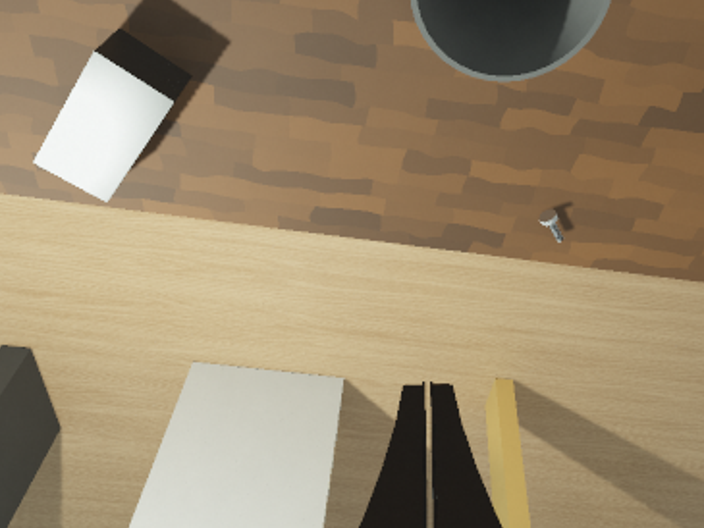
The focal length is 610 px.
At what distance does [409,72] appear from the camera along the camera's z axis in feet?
1.30

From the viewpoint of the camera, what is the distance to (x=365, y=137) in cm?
43.5

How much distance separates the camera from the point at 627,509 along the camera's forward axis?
2.31 metres

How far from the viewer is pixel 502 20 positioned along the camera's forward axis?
31.6 cm

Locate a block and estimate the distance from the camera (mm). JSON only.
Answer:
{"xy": [110, 114], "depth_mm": 403}

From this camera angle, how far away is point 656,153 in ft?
1.36

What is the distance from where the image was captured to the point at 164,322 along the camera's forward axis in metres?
1.80

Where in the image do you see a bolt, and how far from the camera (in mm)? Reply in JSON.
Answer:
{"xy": [550, 222], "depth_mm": 452}

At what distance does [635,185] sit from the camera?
436 millimetres

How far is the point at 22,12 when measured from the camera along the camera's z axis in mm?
400
